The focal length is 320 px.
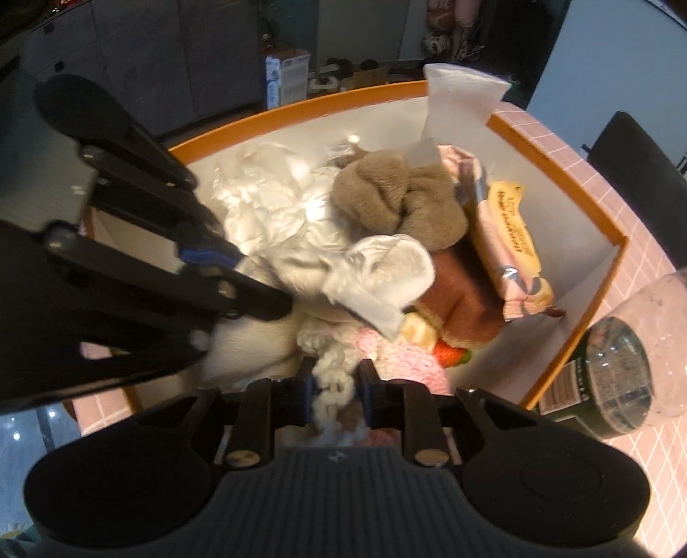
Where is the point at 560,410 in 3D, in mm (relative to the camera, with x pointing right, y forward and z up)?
(111, 126, -62)

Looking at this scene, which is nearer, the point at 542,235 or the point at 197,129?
the point at 542,235

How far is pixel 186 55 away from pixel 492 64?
252.6cm

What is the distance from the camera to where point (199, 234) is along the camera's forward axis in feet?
0.356

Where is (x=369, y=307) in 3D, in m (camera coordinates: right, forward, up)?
(0.011, 0.123, -0.007)

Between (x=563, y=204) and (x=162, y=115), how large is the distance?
1.675 metres

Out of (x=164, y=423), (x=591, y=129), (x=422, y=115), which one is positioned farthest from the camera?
(x=591, y=129)

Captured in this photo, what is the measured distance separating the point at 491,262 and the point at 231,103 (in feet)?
5.629

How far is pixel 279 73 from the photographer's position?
1.303 m

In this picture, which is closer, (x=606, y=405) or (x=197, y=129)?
(x=606, y=405)

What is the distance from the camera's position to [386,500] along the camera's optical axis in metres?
0.045

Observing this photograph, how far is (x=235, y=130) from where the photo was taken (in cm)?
17.7

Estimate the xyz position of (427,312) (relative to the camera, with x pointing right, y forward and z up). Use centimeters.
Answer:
(5.0, 18.4, -1.4)

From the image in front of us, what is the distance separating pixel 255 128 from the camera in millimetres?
184

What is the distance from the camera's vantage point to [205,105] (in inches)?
52.84

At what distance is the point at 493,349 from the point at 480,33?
9.593 ft

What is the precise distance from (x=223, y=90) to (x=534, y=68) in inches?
120.86

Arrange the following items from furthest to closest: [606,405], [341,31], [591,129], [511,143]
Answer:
1. [341,31]
2. [591,129]
3. [511,143]
4. [606,405]

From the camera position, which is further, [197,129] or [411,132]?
[197,129]

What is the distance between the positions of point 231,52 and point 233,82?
0.578ft

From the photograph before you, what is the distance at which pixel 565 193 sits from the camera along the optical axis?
0.626ft

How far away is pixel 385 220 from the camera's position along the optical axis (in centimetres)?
17.0

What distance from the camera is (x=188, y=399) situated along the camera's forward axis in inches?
3.16
